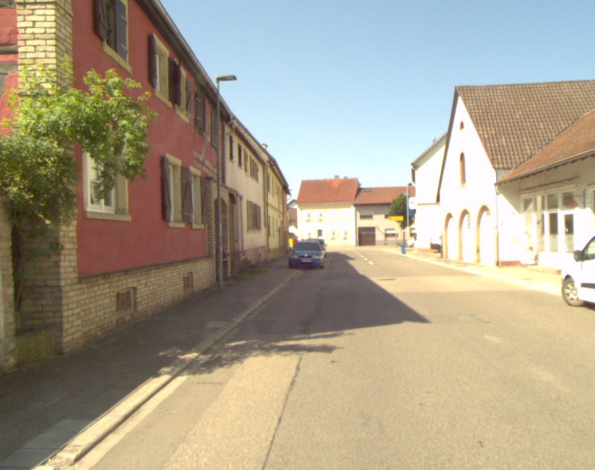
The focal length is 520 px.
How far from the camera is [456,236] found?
3163 cm

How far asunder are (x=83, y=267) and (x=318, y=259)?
60.4ft

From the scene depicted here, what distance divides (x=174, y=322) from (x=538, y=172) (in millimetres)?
14546

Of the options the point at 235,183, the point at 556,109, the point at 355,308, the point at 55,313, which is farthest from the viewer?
the point at 556,109

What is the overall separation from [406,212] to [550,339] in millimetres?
72288

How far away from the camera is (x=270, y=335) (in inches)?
355

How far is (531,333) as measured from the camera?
323 inches

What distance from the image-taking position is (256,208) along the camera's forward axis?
2739 centimetres

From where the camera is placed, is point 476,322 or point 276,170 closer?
point 476,322

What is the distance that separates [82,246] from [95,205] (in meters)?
1.18

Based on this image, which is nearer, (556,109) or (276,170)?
(556,109)

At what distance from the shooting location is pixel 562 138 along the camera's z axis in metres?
22.5

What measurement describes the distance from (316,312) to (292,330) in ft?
7.04

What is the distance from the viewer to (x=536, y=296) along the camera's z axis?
12.9 m

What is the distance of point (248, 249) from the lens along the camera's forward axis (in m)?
24.5

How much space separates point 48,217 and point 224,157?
1282cm

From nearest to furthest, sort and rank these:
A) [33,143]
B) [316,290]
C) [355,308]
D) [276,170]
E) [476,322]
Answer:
1. [33,143]
2. [476,322]
3. [355,308]
4. [316,290]
5. [276,170]

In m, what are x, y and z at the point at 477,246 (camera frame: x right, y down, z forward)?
(9.68, 0.64, 26.77)

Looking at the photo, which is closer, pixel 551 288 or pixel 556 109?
pixel 551 288

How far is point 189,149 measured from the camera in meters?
14.1

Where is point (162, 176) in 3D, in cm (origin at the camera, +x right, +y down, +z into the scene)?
(-287, -127, 1152)

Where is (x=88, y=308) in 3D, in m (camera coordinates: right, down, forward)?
(-3.00, 1.08, 7.80)

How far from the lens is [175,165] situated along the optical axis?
12.7 m
